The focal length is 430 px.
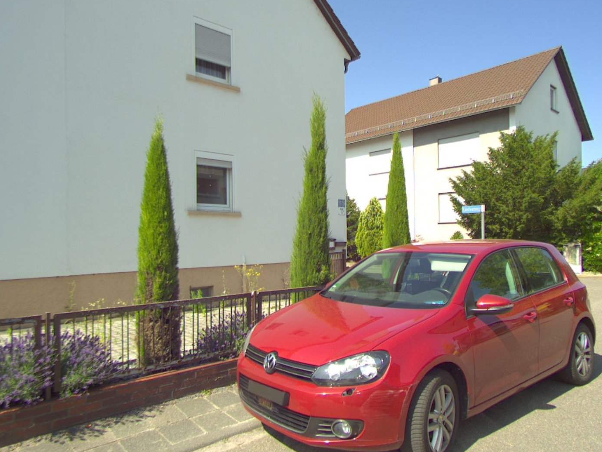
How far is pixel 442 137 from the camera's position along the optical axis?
2286 centimetres

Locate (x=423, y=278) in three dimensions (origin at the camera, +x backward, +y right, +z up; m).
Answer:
(-5.50, 1.53, -0.64)

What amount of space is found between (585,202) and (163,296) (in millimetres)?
15244

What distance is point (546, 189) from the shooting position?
17.2 metres

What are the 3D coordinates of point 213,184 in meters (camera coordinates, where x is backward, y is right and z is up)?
(-10.17, -2.09, 0.94)

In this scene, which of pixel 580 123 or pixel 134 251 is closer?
pixel 134 251

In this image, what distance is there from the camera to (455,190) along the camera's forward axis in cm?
2286

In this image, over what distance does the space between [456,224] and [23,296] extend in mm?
19839

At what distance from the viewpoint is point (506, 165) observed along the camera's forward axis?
18.0m

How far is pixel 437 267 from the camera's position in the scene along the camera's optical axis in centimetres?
412

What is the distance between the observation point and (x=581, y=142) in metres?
26.4

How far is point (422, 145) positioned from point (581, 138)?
10489mm

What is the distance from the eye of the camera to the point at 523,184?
1693 cm

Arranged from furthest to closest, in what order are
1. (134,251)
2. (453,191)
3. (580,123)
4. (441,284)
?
(580,123), (453,191), (134,251), (441,284)

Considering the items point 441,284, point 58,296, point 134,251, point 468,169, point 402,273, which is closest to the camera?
point 441,284

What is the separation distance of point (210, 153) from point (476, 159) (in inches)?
580

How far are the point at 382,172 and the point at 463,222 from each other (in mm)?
6804

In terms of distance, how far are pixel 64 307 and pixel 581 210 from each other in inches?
680

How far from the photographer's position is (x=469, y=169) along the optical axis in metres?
21.7

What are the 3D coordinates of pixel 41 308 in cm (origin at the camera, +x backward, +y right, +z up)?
(-685, -423, -129)

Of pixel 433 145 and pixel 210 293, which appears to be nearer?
pixel 210 293

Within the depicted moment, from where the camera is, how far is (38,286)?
269 inches

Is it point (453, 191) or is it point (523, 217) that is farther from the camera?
point (453, 191)
